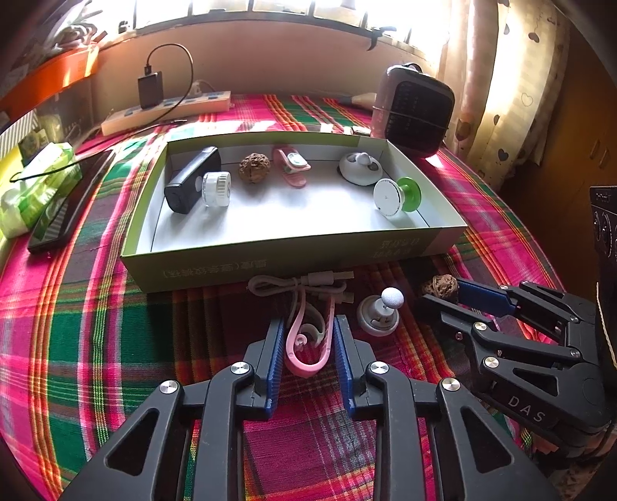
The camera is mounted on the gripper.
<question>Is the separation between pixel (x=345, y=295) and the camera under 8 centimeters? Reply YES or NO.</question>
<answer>NO</answer>
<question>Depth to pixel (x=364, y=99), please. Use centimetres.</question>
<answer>42.8 centimeters</answer>
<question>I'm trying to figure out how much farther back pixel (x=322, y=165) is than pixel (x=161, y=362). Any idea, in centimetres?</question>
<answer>13.6 centimeters</answer>
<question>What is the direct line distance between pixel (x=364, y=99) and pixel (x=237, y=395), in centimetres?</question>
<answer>56.2 centimeters</answer>
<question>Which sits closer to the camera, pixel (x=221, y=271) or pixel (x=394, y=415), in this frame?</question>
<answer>Pixel (x=394, y=415)</answer>
